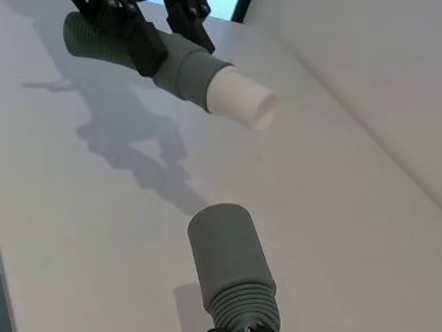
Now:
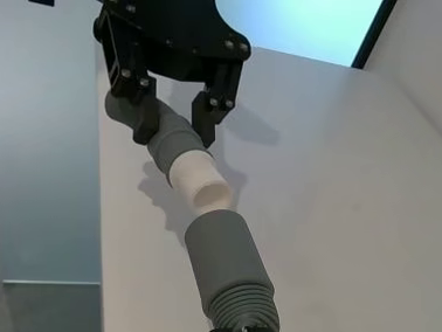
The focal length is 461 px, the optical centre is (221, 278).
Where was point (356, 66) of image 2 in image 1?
[235, 19]
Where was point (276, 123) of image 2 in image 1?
hidden
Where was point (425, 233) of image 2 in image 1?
[324, 179]
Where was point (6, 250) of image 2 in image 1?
out of view
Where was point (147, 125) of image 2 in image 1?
moved
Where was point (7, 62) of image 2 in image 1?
out of view
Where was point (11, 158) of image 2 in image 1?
out of view
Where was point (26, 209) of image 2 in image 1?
out of view
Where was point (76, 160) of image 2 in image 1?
out of view
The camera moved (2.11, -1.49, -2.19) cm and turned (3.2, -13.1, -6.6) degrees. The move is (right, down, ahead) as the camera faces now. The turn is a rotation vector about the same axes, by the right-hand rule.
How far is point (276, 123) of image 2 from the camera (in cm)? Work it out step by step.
Match in image 1: hidden, so can't triangulate
Depth ≈ 65.1 cm
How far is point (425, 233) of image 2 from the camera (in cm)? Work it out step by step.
Match in image 1: (324, 179)
Lens distortion: small
With the camera's turn undone = (324, 179) rotated by (-3.2, 13.1, 6.6) degrees = (451, 218)
Shift in x = 451 − 425 = 26 px
Pixels from centre = 451 − 221 = 230 px
Depth = (focal length × move right − pixels from centre × move ahead) / shift = (461 × 2.11 − 230 × (-2.19)) / 26 = (972.71 − (-503.7)) / 26 = 1476.41 / 26 = 56.8 cm
